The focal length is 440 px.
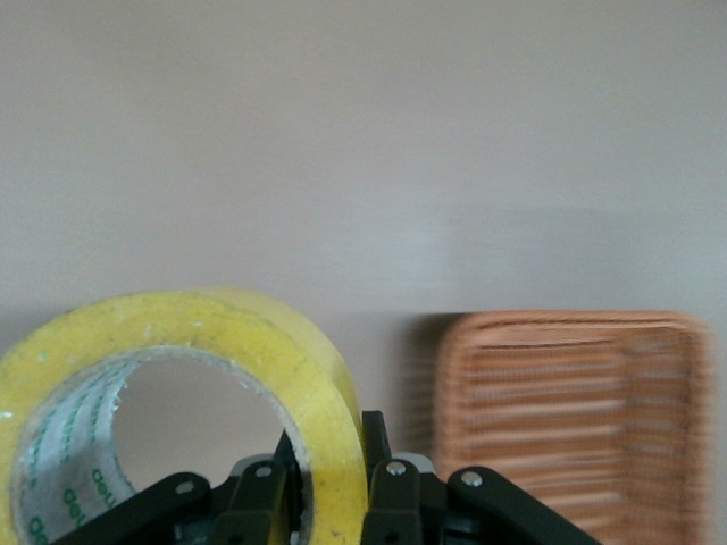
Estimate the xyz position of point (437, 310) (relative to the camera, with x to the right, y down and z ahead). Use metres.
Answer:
(0.062, 0.031, 0.381)

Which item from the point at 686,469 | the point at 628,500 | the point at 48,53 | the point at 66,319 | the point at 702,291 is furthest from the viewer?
the point at 702,291

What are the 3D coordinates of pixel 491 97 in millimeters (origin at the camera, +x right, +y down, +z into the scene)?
(114, -162, 399)

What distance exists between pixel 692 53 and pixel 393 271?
39.6 centimetres

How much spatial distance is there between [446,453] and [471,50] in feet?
1.131

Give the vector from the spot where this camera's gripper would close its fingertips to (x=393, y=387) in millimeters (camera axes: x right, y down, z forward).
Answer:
(34, 35, 205)

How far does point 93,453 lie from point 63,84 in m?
0.297

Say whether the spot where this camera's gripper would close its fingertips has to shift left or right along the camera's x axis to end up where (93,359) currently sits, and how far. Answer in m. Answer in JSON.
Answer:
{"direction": "left", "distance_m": 0.057}

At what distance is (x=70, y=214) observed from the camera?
1.049ft

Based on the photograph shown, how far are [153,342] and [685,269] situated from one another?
505 mm

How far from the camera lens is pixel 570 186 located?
1.362 ft

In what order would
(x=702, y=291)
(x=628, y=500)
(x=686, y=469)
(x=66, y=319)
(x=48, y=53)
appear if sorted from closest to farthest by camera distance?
(x=66, y=319)
(x=48, y=53)
(x=686, y=469)
(x=628, y=500)
(x=702, y=291)

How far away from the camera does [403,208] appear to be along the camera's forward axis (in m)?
0.377

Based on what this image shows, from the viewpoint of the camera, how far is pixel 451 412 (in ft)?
1.059

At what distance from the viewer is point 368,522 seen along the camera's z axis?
89 mm

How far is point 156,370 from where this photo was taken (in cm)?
33.1

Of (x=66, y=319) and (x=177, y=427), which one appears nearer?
(x=66, y=319)

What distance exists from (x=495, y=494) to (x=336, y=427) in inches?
1.66

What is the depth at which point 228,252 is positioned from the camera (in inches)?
13.56

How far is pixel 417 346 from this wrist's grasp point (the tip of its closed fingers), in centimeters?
21.9

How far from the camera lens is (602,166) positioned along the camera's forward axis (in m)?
0.424

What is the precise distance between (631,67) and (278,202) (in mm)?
375

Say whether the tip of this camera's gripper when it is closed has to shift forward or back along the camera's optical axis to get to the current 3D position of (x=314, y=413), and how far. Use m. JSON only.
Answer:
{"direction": "back", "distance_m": 0.049}

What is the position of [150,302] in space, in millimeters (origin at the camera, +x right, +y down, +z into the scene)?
(-55, 7, 111)

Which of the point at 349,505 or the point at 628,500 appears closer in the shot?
the point at 349,505

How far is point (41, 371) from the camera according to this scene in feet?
0.352
